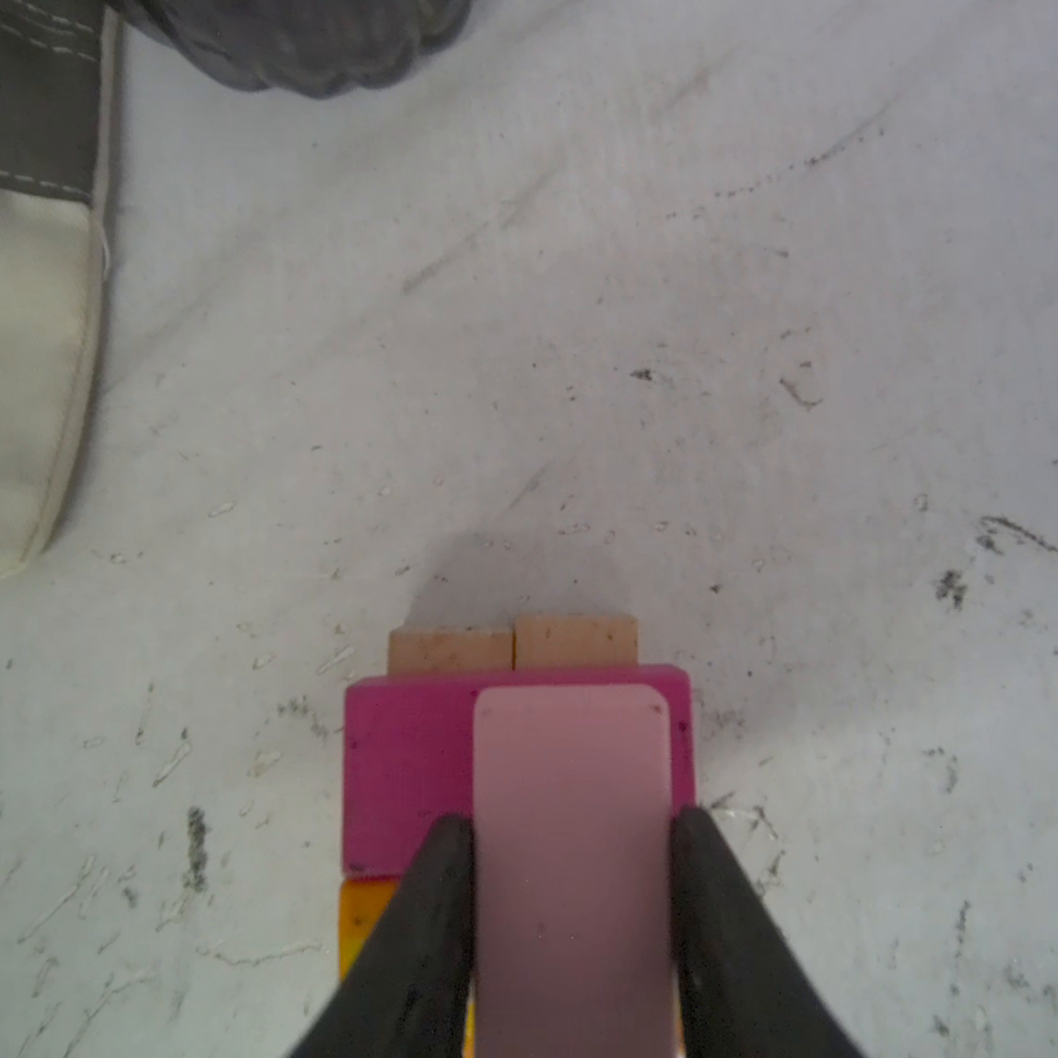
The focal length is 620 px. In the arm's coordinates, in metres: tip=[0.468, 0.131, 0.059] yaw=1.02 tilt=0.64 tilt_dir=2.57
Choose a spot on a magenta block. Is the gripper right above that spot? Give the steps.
Magenta block: pixel (405, 766)
Going straight down, the gripper lands at: (559, 841)
Error right in the picture ≈ -0.026 m
Error up in the picture ≈ 0.008 m
Picture right, in the arm's axes = (cos(yaw), sin(yaw)) = (cos(1.02), sin(1.02)) = (0.523, 0.852)
Picture up, in the arm's axes = (-sin(yaw), cos(yaw)) = (-0.852, 0.523)
Move = error right * picture right + error up * picture up = -0.026 * (0.523, 0.852) + 0.008 * (-0.852, 0.523) = (-0.020, -0.018) m
New position = tip + move = (0.468, 0.131) + (-0.020, -0.018) = (0.448, 0.113) m
Distance to move = sqrt((-0.020)^2 + (-0.018)^2) = 0.027 m
Lined up (within 0.02 m)? 0.027 >= 0.02, so no
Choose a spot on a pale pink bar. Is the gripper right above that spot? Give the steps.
Pale pink bar: pixel (570, 757)
Going straight down, the gripper lands at: (559, 841)
Error right in the picture ≈ 0.001 m
Error up in the picture ≈ 0.011 m
Picture right, in the arm's axes = (cos(yaw), sin(yaw)) = (cos(1.02), sin(1.02)) = (0.523, 0.852)
Picture up, in the arm's axes = (-sin(yaw), cos(yaw)) = (-0.852, 0.523)
Move = error right * picture right + error up * picture up = 0.001 * (0.523, 0.852) + 0.011 * (-0.852, 0.523) = (-0.009, 0.007) m
New position = tip + move = (0.468, 0.131) + (-0.009, 0.007) = (0.459, 0.138) m
Distance to move = sqrt((-0.009)^2 + 0.007^2) = 0.011 m
Lined up (within 0.02 m)? 0.011 < 0.02, so yes
